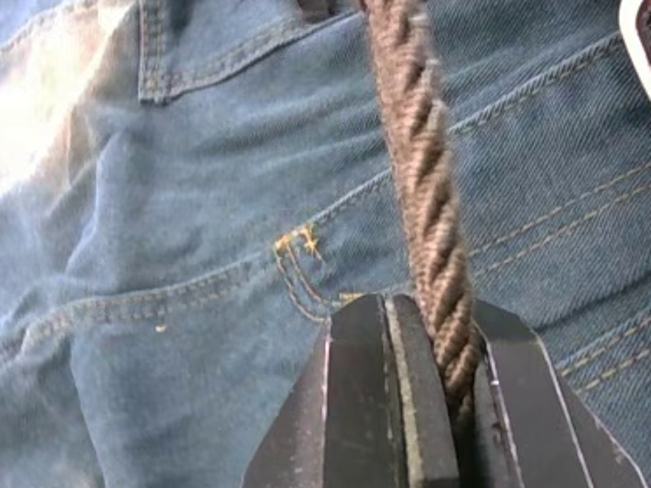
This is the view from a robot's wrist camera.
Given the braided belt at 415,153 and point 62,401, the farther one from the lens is point 62,401.
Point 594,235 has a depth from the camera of seventeen centimetres.
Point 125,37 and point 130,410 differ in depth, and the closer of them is point 130,410.
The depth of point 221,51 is twenty-eight centimetres.
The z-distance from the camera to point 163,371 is twenty-four centimetres.
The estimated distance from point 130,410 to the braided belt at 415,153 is eighteen centimetres.
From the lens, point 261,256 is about twenty-three centimetres away.
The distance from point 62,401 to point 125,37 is fifteen centimetres.
